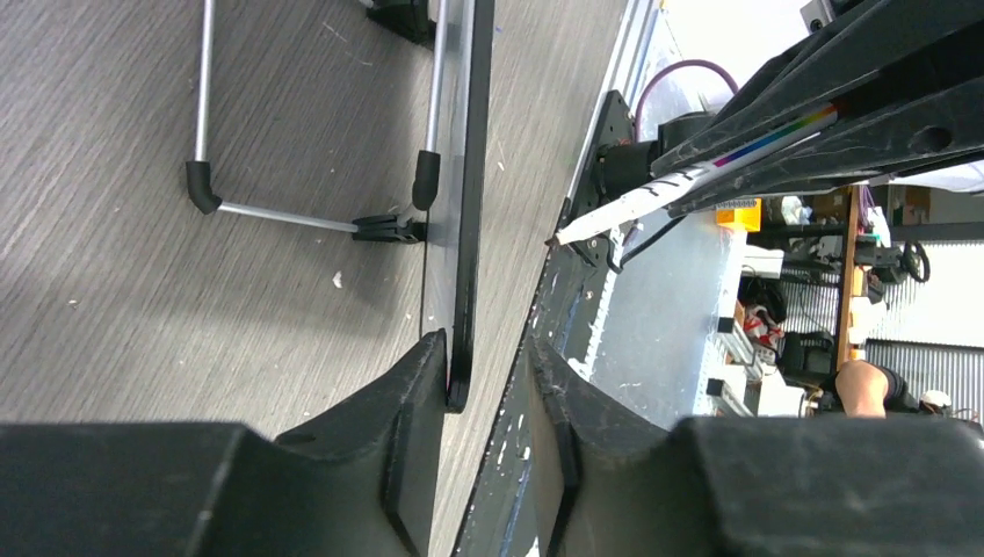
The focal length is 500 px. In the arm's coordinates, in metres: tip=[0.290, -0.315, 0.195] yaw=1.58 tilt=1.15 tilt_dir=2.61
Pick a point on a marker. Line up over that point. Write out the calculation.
Marker: pixel (664, 190)
Going straight down, the gripper lands at: (237, 320)
Gap right in the picture ≈ 0.067 m
Gap up in the picture ≈ 0.051 m
Picture right, in the arm's axes = (cos(yaw), sin(yaw)) = (cos(1.58), sin(1.58)) = (-0.009, 1.000)
Picture up, in the arm's axes = (-sin(yaw), cos(yaw)) = (-1.000, -0.009)
Move = gap right × picture right + gap up × picture up = 0.067 × (-0.009, 1.000) + 0.051 × (-1.000, -0.009) = (-0.052, 0.067) m
New position = tip + move = (0.290, -0.315) + (-0.052, 0.067) = (0.238, -0.248) m
Length of the move = √((-0.052)² + 0.067²) = 0.085 m
Lined up before moving (within 0.02 m)? 0.085 ≥ 0.02, so no
